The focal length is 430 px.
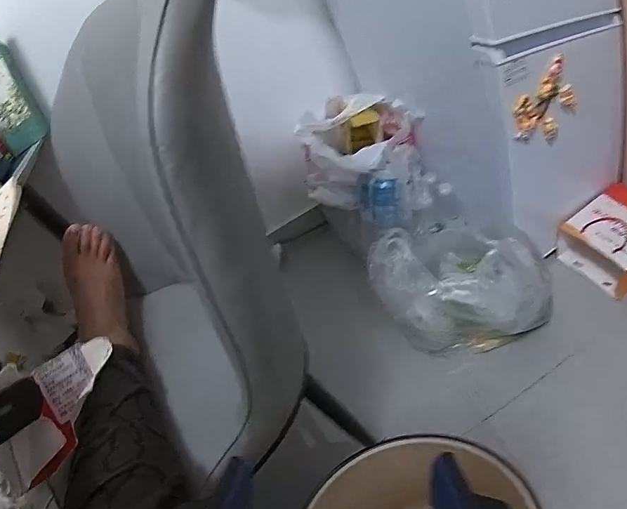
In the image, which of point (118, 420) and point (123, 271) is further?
point (123, 271)

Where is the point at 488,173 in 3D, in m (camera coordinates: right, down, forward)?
(0.356, -0.181, 0.839)

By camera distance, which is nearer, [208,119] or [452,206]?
[208,119]

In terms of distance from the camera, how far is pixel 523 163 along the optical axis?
767 mm

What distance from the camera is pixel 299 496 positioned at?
77.6cm

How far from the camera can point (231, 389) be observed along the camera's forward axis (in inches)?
18.98

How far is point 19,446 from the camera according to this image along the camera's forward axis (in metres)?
0.137

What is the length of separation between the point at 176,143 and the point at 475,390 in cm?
75.5

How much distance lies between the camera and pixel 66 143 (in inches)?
22.85

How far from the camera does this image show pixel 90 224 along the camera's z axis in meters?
0.638

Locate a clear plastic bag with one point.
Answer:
[462, 292]

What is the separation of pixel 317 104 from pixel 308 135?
161 mm

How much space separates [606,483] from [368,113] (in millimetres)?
954

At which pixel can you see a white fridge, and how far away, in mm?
(543, 11), 604 mm

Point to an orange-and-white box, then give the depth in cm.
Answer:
[616, 239], 81.5 cm

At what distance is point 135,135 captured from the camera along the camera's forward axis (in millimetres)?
296

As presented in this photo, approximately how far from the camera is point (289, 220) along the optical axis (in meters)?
1.332

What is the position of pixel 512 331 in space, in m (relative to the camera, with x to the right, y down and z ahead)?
(0.393, 0.140, 0.780)

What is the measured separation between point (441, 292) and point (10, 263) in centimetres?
114.0

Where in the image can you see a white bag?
(353, 151)

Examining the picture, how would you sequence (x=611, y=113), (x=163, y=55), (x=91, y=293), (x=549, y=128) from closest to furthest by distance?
(x=163, y=55)
(x=91, y=293)
(x=549, y=128)
(x=611, y=113)
